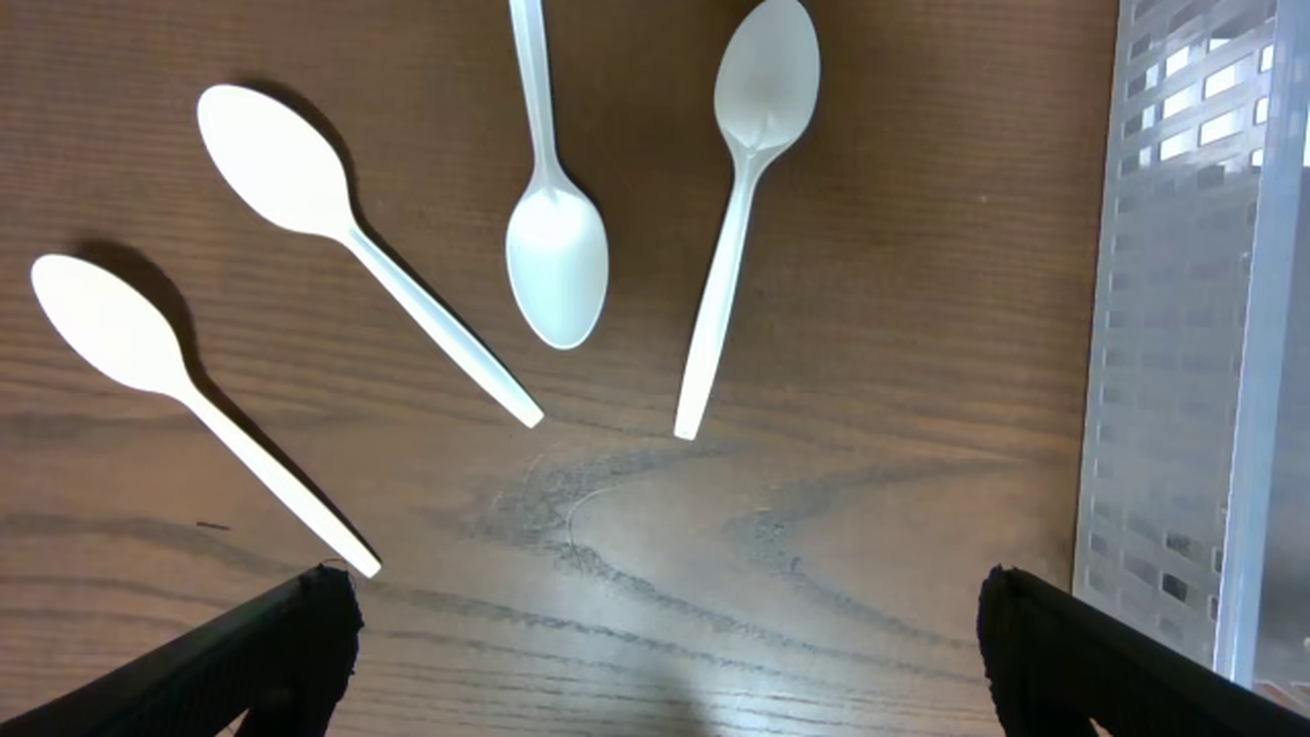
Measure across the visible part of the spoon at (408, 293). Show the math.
Actual size ≈ 17.3 cm
Opposite edges: (206, 90), (537, 422)
Size in pixels = √((537 - 206)² + (422 - 90)²) = 469 px
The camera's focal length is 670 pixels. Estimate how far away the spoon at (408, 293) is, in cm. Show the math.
Depth = focal length · actual size / size in pixels = 670 · 17.3 / 469 = 24.7 cm
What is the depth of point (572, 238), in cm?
24.5
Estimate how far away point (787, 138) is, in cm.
24.3
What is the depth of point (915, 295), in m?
0.250
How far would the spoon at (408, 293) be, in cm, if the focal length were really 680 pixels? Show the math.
Depth = focal length · actual size / size in pixels = 680 · 17.3 / 469 = 25.1 cm
